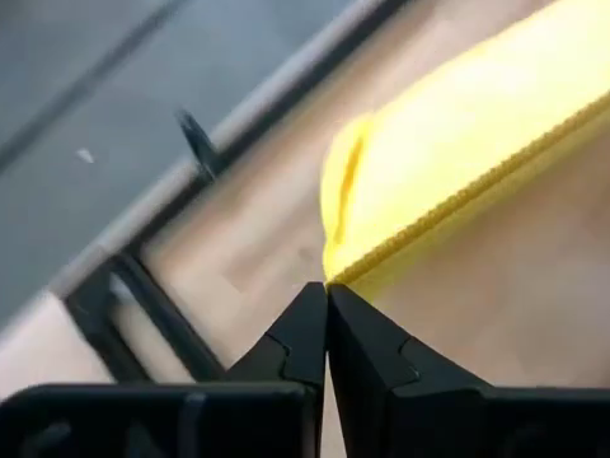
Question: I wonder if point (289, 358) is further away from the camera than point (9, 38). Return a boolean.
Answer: False

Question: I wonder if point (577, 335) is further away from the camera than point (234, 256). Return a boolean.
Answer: False

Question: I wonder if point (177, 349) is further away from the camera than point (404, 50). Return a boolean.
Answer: False

